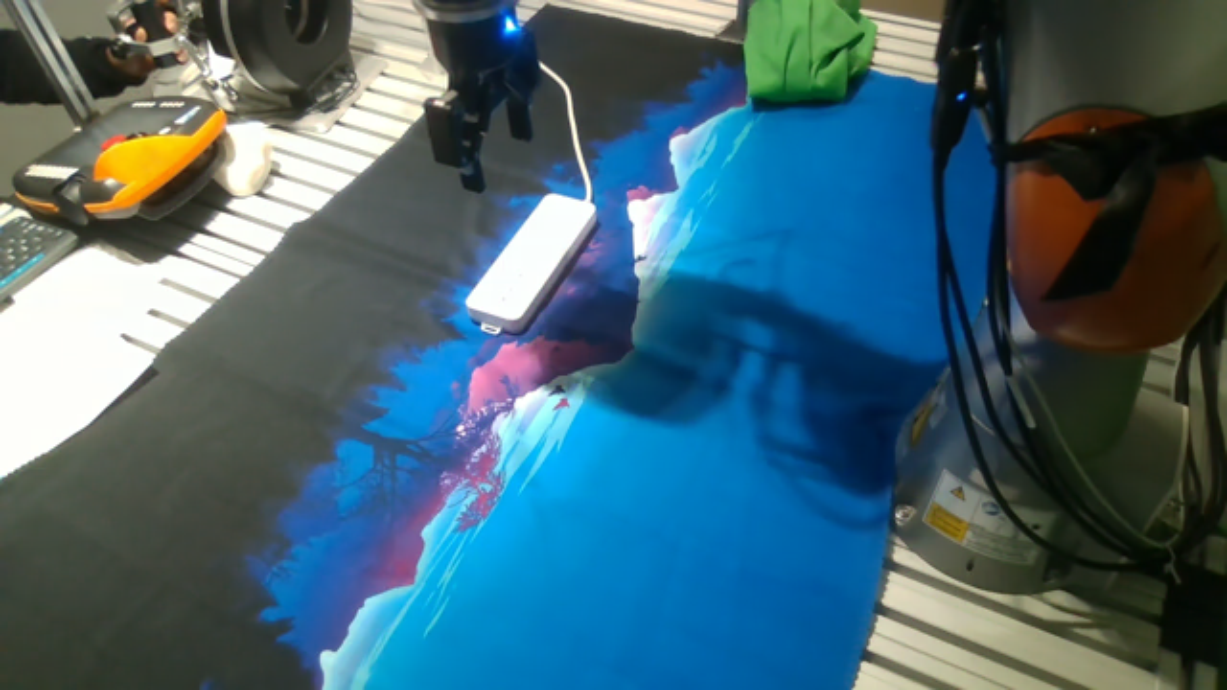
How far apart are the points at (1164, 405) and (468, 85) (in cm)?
59.0
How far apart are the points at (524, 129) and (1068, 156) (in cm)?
50.6
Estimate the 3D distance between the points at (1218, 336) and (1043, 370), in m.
0.092
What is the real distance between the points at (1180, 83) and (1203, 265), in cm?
9.6
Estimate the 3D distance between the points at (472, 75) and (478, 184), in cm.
10.1
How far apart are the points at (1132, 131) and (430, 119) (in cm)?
50.5
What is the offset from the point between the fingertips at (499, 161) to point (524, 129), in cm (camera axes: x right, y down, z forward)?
2.2, -3.4, 1.5
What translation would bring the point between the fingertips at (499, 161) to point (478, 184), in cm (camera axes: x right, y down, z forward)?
-1.4, 2.8, -3.7
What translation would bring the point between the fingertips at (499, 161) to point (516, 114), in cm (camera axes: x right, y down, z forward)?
1.6, -4.6, 0.5
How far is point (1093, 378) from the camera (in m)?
0.518
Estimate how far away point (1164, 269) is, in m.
0.466
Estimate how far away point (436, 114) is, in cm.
72.0
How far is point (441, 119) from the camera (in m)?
0.721
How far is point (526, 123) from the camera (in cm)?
83.7
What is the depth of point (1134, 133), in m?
0.452
